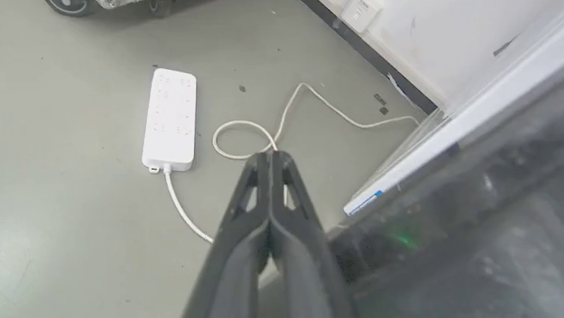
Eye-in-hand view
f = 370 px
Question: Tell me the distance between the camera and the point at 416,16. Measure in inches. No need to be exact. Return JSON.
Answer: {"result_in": 41}

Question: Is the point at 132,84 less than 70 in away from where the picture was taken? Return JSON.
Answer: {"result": true}

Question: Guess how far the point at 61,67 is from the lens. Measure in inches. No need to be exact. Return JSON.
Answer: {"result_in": 30}

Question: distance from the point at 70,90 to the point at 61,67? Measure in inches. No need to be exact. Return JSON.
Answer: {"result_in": 3}

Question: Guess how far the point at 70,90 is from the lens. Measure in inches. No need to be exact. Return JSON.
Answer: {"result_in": 29}

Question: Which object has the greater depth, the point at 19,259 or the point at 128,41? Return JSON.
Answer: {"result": "point at 128,41"}

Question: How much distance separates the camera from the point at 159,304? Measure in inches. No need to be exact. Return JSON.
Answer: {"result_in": 23}

